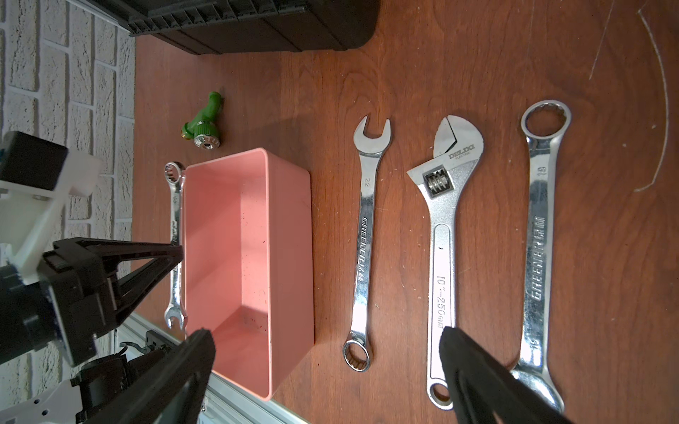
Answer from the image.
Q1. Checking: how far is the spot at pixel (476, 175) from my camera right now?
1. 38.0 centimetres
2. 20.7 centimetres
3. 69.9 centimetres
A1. 2

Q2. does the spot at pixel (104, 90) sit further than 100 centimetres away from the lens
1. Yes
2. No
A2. 2

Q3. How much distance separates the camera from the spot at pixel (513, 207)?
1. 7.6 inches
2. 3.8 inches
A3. 1

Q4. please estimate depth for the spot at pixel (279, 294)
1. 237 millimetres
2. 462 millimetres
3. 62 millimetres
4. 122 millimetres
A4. 1

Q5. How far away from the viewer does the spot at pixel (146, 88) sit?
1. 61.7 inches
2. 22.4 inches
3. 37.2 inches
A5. 2

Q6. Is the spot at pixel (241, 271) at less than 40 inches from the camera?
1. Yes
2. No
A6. 1

